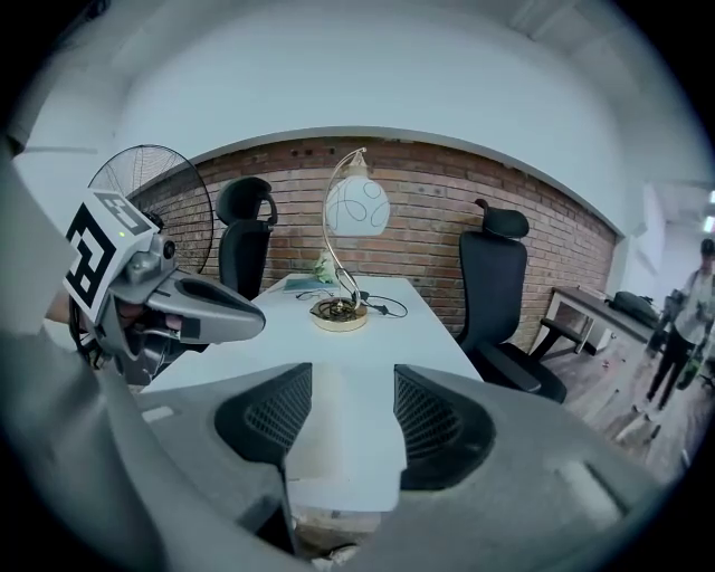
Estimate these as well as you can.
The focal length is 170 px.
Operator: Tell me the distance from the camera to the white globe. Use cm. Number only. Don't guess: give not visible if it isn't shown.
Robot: 28.0
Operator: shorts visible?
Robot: no
